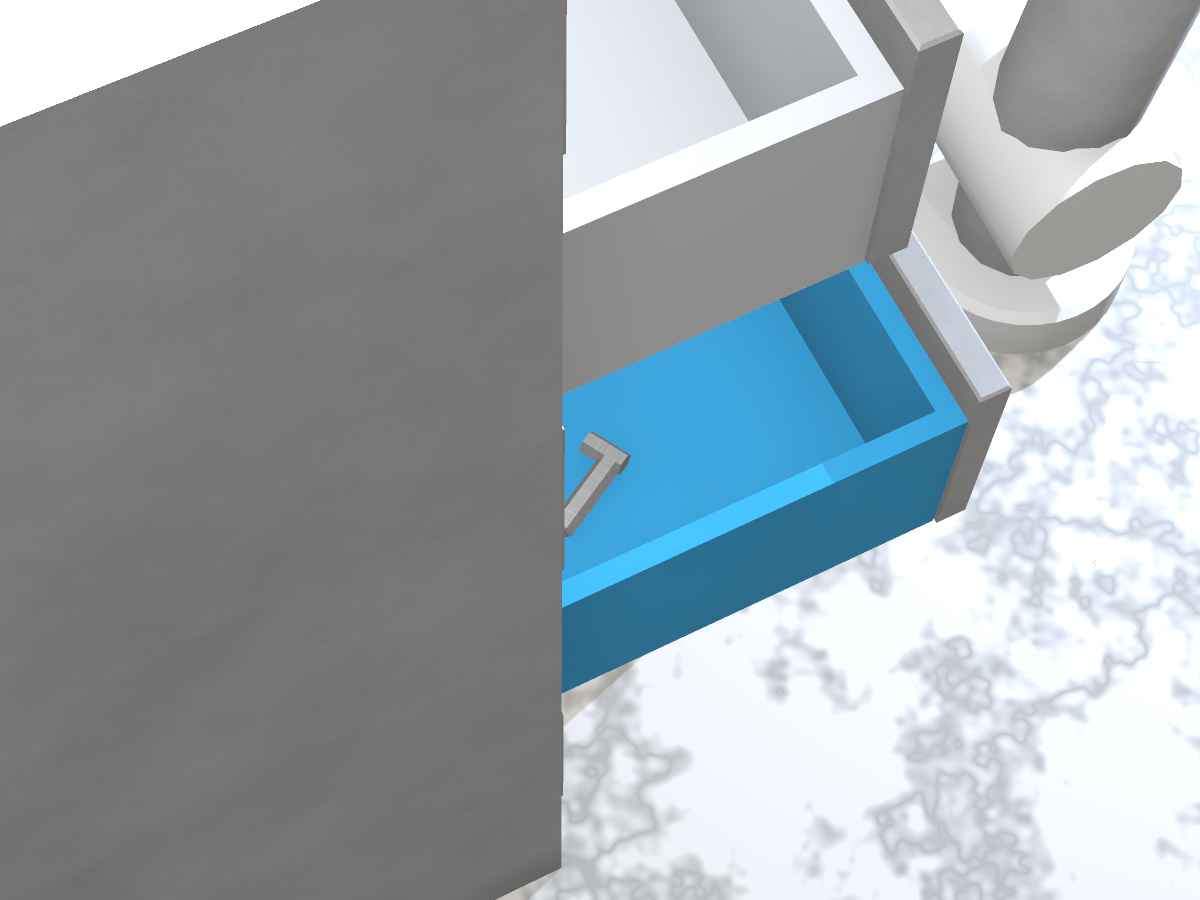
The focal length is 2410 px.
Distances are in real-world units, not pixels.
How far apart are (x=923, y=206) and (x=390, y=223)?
0.610m

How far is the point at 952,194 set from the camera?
3.418 feet

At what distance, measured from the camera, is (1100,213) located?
3.151ft

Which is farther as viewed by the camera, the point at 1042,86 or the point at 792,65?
the point at 1042,86

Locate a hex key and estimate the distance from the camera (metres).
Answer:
(593, 479), 0.863 metres

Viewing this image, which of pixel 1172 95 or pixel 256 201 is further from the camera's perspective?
pixel 1172 95

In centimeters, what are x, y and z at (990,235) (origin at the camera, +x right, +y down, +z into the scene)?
(16.3, -9.0, 100.6)

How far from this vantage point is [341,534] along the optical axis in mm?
574

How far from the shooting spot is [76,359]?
0.448 metres

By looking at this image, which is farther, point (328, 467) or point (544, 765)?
point (544, 765)

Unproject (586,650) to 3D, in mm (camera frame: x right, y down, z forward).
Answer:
(-5, 68, 813)

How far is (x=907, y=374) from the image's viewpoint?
806 mm

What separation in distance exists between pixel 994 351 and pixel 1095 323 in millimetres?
47

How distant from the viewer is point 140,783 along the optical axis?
653 mm

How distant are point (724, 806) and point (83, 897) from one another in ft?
1.056

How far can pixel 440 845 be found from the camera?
843 millimetres

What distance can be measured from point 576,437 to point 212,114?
0.483 meters

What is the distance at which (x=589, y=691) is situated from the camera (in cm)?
98.2
